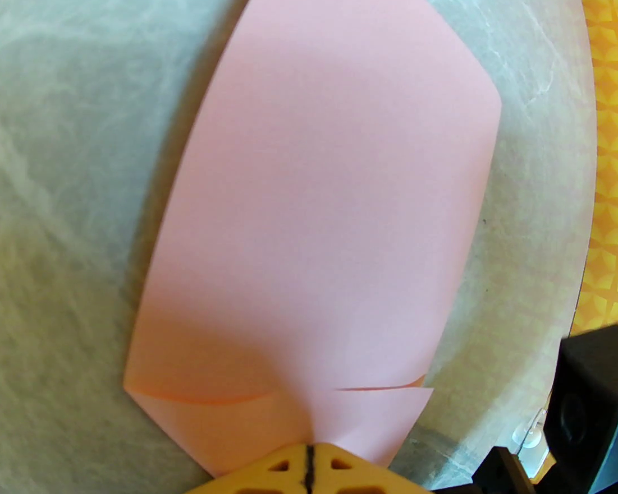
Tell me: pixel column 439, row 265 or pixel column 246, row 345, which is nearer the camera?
It looks like pixel column 246, row 345 is nearer.
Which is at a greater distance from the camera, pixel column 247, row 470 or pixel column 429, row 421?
My answer is pixel column 429, row 421.
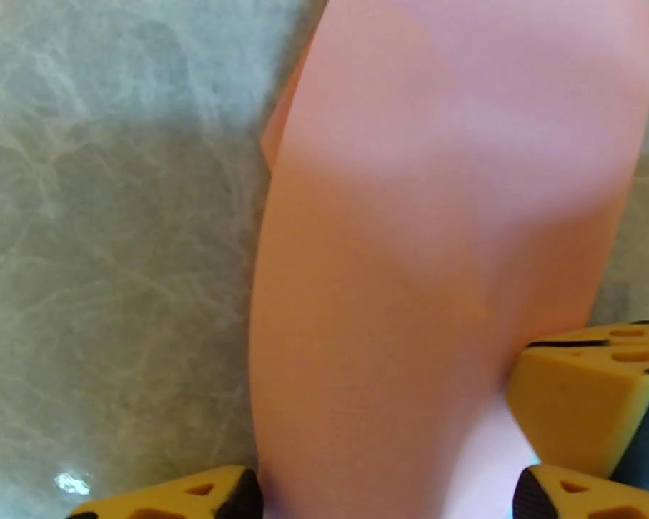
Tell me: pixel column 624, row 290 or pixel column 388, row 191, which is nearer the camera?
It looks like pixel column 388, row 191 is nearer.
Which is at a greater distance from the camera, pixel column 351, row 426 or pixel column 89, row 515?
My answer is pixel column 351, row 426.
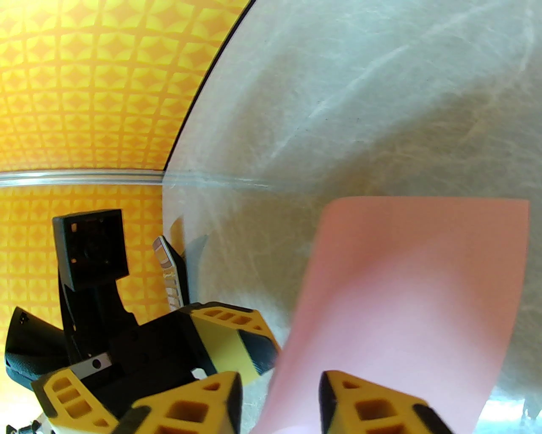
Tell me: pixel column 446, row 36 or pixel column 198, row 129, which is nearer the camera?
It looks like pixel column 446, row 36 is nearer.
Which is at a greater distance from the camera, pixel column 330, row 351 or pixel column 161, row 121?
My answer is pixel column 161, row 121.
